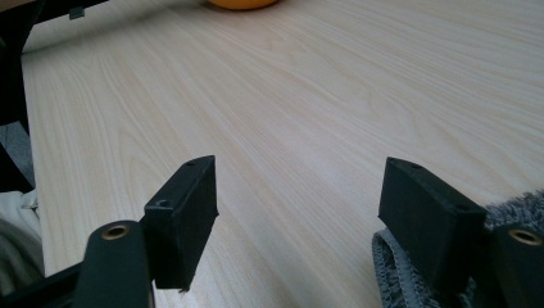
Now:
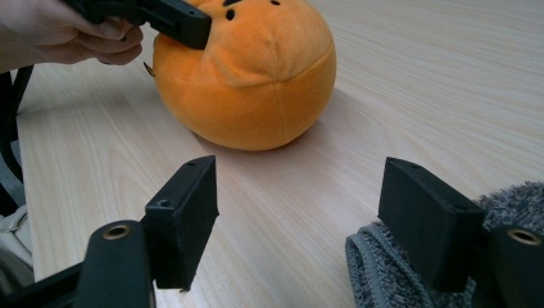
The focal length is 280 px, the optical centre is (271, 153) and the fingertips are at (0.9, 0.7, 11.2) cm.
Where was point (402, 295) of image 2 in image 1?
[437, 300]
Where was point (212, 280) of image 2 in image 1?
[226, 271]
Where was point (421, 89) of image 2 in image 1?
[453, 73]
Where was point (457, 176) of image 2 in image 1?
[493, 169]
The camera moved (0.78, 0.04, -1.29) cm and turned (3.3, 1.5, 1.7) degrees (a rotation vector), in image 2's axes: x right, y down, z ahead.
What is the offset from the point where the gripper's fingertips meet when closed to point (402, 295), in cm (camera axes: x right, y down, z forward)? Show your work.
In image 1: (437, 300)
Lens distortion: small
Corrected for the turn = (437, 300) rotated by (-3.3, -1.5, -1.7) degrees = (437, 314)
Shift in x = 437 - 402 = 35 px
Pixels from centre = 437 - 271 = 166 px
Depth = (focal length * move right - pixels from centre * move ahead) / shift = (280 * 0.78 - 166 * (-1.29)) / 35 = (218.4 - (-214.14)) / 35 = 432.54 / 35 = 12.4 cm
Right of the camera = (x - centre x) * depth / focal length = (402 - 271) * 12.4 / 280 = 5.8 cm
Down from the camera = (y - centre y) * depth / focal length = (295 - 153) * 12.4 / 280 = 6.3 cm
Offset = (right, down, depth) - fingertips = (5.8, 6.3, 12.4) - (0.9, 0.7, 11.2) = (4.9, 5.6, 1.2) cm
Between the fingers? no
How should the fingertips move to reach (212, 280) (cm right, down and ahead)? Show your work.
In image 1: (226, 271)
Lens distortion: small
Corrected for the turn = (226, 271) rotated by (-3.3, -1.5, -1.7) degrees = (221, 293)
Shift in y = 293 - 280 = 13 px
Pixels from centre = 293 - 153 = 140 px
Depth = (focal length * move down - pixels from centre * move ahead) / shift = (280 * 0.04 - 140 * (-1.29)) / 13 = (11.2 - (-180.6)) / 13 = 191.8 / 13 = 14.8 cm
Right of the camera = (x - centre x) * depth / focal length = (212 - 271) * 14.8 / 280 = -3.1 cm
Down from the camera = (y - centre y) * depth / focal length = (280 - 153) * 14.8 / 280 = 6.7 cm
Offset = (right, down, depth) - fingertips = (-3.1, 6.7, 14.8) - (0.9, 0.7, 11.2) = (-4.0, 6.0, 3.6) cm
Between the fingers? no
